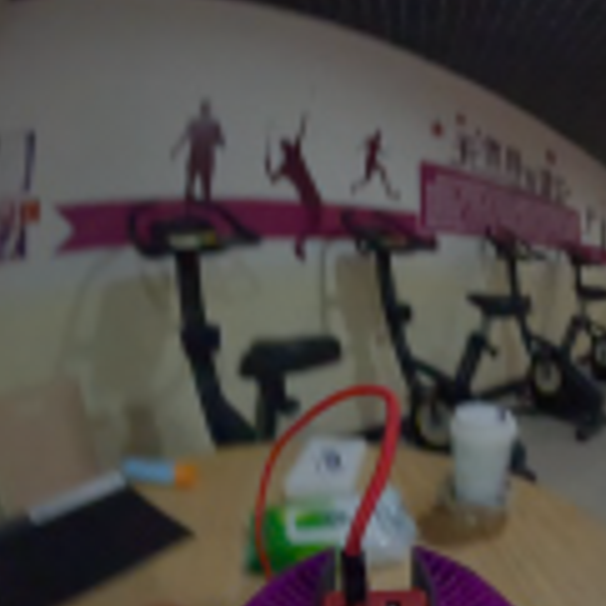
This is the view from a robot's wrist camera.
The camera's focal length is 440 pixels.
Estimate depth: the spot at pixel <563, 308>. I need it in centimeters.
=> 411.3 cm.
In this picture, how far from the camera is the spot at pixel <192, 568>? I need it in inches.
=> The depth is 17.8 in.
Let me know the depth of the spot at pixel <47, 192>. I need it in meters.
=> Its depth is about 1.664 m.
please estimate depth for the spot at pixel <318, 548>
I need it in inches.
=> Roughly 17.5 in.
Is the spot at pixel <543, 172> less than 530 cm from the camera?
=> yes
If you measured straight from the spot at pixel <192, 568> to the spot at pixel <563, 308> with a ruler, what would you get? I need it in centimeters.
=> About 468.4 cm, straight-line.
